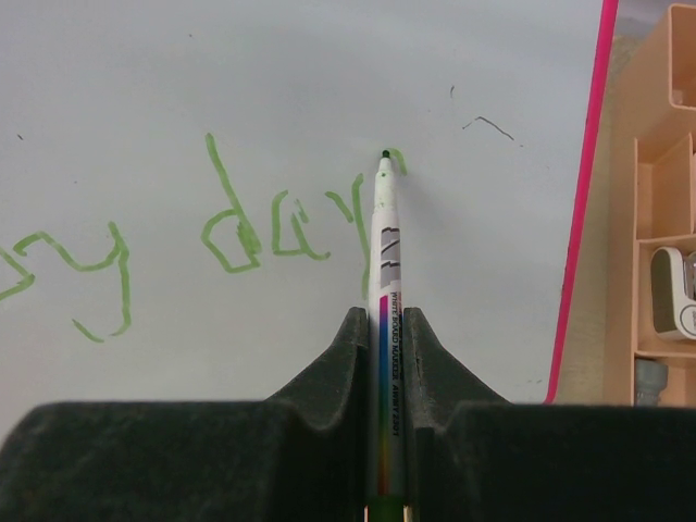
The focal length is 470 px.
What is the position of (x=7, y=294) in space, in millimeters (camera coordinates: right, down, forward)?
(-144, 14, 213)

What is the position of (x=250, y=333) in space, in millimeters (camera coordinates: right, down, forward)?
(-47, 36, 239)

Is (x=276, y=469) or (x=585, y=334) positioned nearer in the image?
(x=276, y=469)

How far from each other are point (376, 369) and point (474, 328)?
0.556 ft

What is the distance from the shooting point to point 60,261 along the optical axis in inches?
8.10

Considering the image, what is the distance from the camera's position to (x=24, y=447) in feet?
0.121

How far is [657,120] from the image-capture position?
315mm

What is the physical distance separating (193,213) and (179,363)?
0.090 m

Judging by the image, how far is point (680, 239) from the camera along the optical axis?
0.301 m

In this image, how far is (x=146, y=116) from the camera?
173 mm

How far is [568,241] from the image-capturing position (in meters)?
0.221

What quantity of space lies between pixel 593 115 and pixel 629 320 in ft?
0.622

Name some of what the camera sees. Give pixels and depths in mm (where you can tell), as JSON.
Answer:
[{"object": "whiteboard", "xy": [250, 65], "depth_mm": 165}, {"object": "white marker", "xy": [386, 262]}]

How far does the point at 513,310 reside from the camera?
24.6 centimetres

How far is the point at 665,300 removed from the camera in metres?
0.304

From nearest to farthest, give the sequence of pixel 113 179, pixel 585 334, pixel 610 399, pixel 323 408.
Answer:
pixel 323 408 < pixel 113 179 < pixel 610 399 < pixel 585 334

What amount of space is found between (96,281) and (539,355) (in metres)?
0.234

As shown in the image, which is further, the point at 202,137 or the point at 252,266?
the point at 252,266
